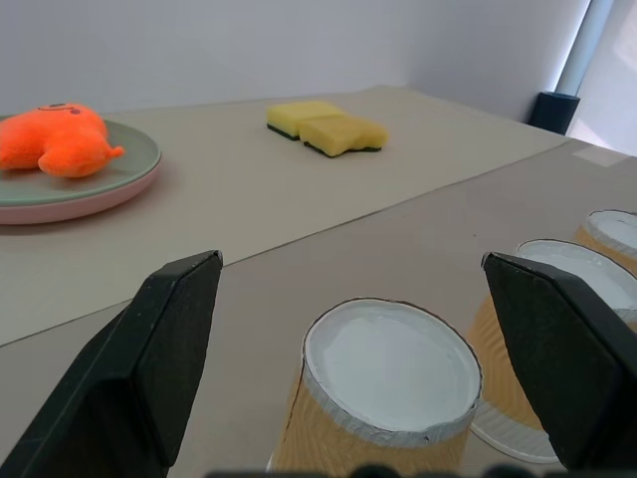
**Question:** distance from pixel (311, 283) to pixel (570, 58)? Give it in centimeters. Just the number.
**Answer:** 158.3

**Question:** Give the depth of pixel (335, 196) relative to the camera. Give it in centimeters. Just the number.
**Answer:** 40.6

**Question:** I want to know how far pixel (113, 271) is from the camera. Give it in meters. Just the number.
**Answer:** 0.267

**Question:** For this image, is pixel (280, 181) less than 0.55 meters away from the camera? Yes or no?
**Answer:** Yes.

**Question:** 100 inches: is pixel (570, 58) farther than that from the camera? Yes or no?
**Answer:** No.

